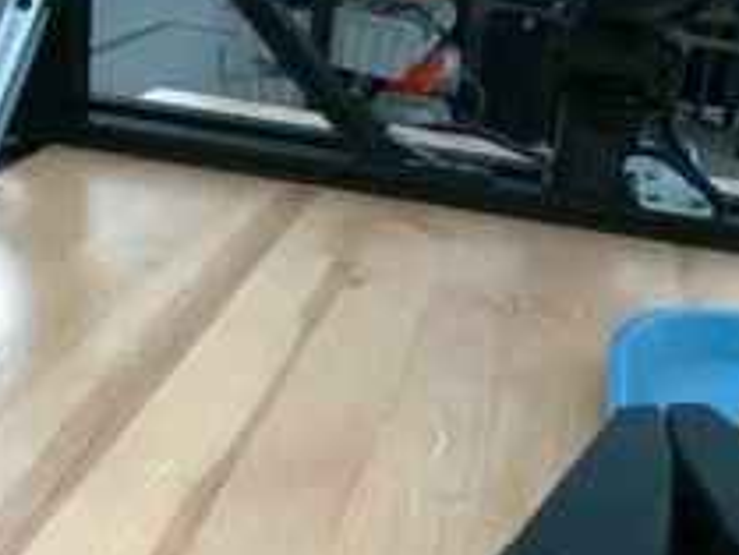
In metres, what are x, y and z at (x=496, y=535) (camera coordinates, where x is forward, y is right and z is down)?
(0.404, 0.046, 0.091)

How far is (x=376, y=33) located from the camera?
2904mm

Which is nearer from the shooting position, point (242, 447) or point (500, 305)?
point (242, 447)

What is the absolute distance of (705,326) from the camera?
55.8 cm

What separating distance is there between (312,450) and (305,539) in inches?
2.21

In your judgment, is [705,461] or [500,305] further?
[500,305]

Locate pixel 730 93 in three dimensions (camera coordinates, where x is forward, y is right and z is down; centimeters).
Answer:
(358.7, 117.2, -59.8)

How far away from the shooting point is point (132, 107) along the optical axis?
2.601ft

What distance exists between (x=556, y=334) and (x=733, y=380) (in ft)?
0.29

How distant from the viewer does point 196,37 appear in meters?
3.69

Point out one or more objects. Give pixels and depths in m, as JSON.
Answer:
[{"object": "tray", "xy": [691, 365], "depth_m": 0.544}]

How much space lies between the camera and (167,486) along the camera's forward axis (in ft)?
1.37

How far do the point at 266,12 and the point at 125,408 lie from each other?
0.33 meters

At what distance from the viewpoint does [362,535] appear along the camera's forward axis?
0.40 m

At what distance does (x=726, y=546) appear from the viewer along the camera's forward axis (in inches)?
3.00

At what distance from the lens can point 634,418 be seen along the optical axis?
3.88 inches

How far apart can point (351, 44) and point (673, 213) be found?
7.479ft

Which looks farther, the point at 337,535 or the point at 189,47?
the point at 189,47
